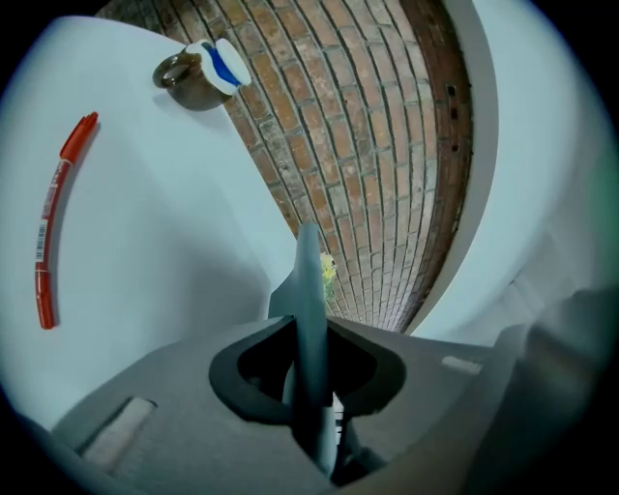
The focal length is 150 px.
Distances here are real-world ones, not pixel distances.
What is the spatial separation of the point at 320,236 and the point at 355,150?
1.067 feet

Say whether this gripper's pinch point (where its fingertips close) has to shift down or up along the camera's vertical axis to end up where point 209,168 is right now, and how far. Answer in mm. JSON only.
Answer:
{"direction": "up", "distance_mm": 155}

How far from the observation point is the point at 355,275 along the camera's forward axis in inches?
29.09

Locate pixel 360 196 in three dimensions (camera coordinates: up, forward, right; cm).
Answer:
(16.2, 46.1, 18.3)

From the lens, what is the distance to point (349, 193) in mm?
454

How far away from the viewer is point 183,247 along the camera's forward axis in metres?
0.111

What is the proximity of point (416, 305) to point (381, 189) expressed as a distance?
3.983 feet

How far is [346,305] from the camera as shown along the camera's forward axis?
0.981m

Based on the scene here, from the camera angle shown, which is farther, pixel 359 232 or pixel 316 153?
pixel 359 232

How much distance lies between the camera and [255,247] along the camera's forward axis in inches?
9.09

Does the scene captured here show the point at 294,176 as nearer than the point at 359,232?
Yes

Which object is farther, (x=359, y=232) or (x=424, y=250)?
(x=424, y=250)

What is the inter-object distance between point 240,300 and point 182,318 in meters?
0.077

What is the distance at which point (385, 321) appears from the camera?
1265 mm

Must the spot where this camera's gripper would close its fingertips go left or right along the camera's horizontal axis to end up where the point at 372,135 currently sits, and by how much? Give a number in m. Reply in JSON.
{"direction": "right", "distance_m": 0.181}

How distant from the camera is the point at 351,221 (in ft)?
1.726

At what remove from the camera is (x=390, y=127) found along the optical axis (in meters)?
0.313

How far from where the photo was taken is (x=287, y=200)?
472mm

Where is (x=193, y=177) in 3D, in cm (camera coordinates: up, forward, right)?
(7.8, 13.5, -12.8)

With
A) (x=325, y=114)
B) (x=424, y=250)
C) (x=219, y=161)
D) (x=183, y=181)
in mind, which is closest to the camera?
(x=183, y=181)

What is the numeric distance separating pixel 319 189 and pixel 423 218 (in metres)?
0.451

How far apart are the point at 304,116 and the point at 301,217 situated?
1.026 ft

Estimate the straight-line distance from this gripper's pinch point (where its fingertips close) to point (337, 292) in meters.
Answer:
0.799

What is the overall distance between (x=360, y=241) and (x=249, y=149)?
0.519 m

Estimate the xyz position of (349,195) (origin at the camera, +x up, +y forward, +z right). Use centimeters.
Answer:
(16.3, 45.9, 14.5)

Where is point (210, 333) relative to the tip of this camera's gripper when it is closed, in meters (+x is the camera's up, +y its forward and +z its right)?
(-0.029, 0.001, -0.097)

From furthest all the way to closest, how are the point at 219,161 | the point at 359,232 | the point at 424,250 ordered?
the point at 424,250
the point at 359,232
the point at 219,161
